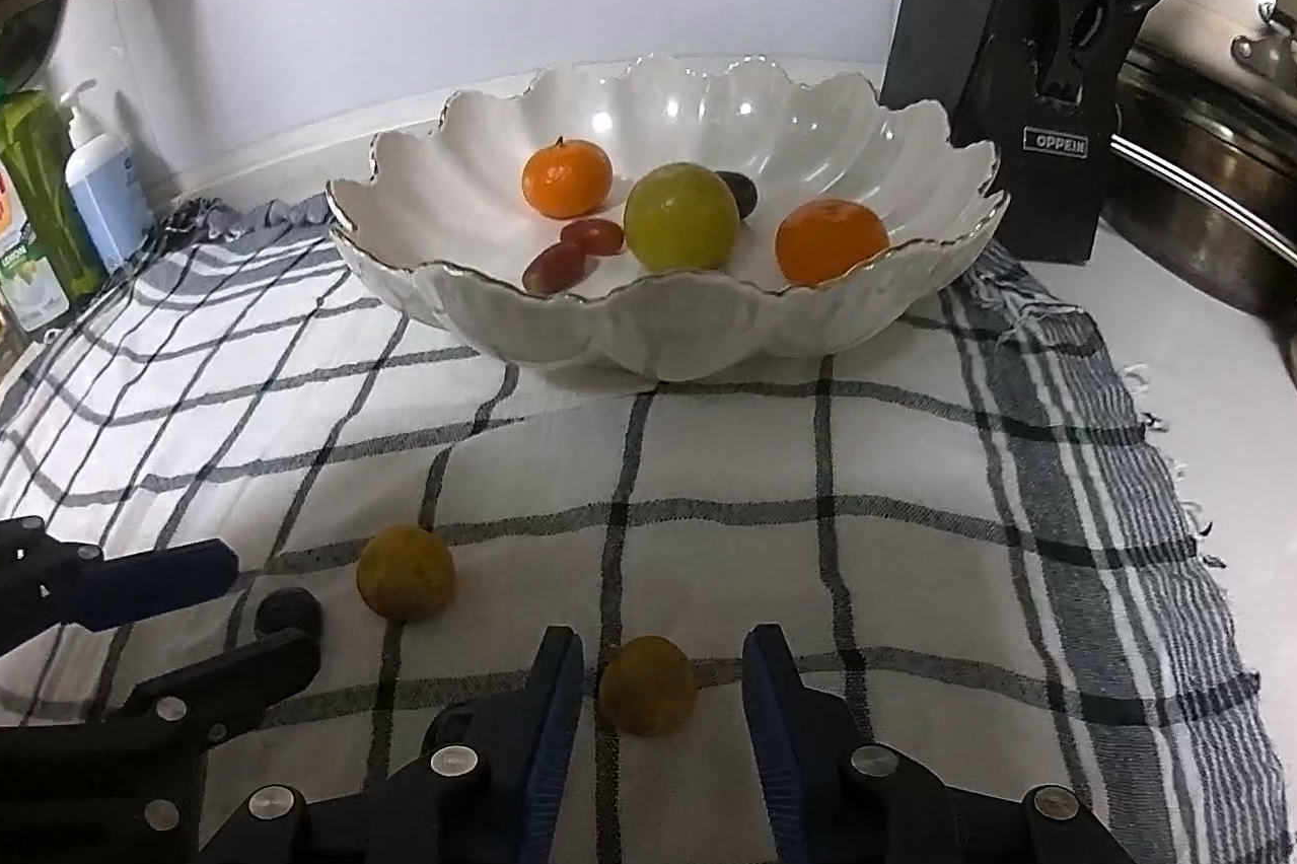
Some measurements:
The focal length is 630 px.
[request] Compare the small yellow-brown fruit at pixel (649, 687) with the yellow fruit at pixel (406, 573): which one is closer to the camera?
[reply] The small yellow-brown fruit.
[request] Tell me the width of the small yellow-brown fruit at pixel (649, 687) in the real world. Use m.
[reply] 0.022 m.
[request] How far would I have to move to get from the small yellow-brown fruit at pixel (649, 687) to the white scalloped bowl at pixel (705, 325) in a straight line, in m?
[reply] 0.089 m.
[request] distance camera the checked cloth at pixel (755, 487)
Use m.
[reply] 0.184 m.
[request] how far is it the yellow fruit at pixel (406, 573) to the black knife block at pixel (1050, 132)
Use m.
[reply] 0.326 m.
